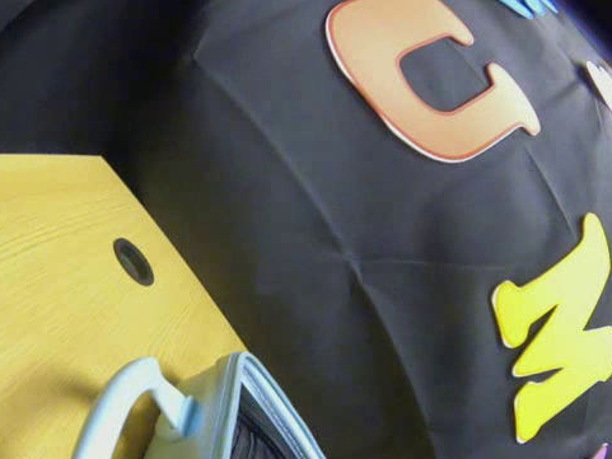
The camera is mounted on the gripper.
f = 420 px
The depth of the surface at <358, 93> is 50.5 centimeters.
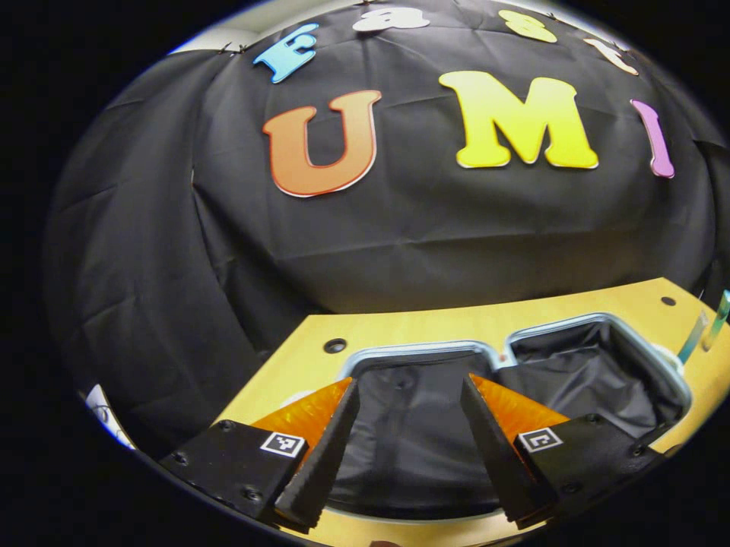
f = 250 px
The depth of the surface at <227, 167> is 55.3 centimeters.
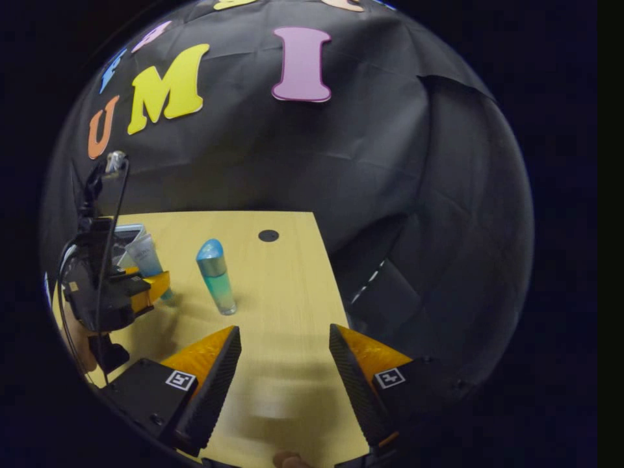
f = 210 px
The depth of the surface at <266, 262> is 43.6 centimeters.
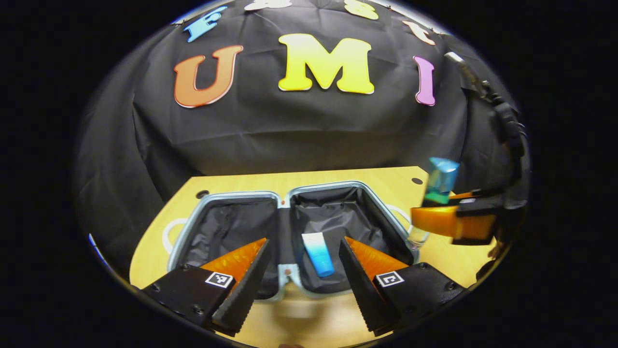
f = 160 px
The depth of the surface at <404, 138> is 56.3 centimeters.
